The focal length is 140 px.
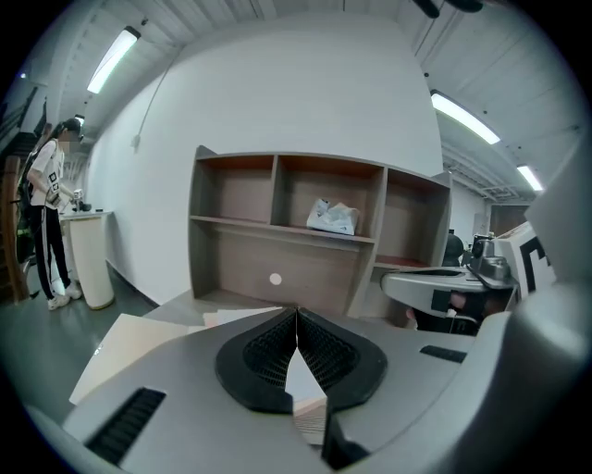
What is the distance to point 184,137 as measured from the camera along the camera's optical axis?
54.2 cm

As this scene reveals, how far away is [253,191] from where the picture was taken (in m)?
0.516

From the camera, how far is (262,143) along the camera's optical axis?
49.2 cm

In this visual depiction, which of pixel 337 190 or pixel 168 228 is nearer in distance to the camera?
pixel 337 190

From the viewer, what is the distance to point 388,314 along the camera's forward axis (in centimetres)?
50.7

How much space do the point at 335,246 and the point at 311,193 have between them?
0.210 m

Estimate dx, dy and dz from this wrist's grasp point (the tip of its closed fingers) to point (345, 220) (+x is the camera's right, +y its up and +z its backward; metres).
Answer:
(0.136, 0.104, -0.275)

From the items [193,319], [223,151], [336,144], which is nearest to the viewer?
[193,319]

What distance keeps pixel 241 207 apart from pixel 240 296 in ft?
1.267

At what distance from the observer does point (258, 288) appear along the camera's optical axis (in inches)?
22.69

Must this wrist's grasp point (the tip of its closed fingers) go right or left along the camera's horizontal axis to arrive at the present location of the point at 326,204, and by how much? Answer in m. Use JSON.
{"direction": "right", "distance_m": 0.088}

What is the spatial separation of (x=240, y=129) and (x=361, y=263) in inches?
28.57

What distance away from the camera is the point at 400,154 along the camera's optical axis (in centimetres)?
41.5

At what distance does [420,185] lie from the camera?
0.362 meters

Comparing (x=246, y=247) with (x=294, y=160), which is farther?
(x=246, y=247)

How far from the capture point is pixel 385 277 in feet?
0.443

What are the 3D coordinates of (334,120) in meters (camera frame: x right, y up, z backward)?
(0.152, 0.457, -0.437)

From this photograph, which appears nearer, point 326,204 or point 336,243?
point 326,204

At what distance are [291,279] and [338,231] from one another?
0.283 metres

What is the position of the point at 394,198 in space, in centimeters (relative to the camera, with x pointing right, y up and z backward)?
(36.7, 14.8, -44.2)

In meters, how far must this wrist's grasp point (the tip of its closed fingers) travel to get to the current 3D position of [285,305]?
0.516

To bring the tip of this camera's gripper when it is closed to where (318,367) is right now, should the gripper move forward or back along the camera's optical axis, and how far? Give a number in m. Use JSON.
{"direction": "back", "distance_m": 0.038}

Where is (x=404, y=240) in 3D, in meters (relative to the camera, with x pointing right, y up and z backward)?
(0.421, -0.006, -0.456)

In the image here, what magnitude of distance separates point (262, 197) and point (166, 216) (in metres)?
0.604

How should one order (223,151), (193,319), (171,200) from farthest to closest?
(171,200)
(223,151)
(193,319)

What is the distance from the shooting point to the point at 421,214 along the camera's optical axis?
0.431 metres

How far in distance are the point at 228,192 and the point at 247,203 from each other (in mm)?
100
